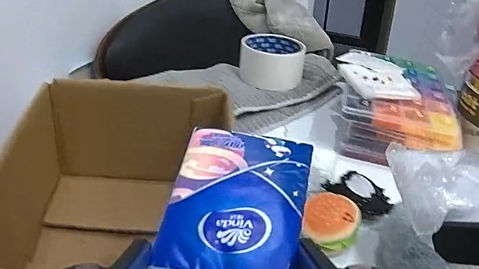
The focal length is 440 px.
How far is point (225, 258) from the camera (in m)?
0.14
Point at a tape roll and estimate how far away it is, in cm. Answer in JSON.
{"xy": [271, 60], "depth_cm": 53.5}
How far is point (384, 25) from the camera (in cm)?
231.6
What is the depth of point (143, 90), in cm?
35.1
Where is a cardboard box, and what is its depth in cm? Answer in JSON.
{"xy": [84, 172], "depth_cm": 38.9}
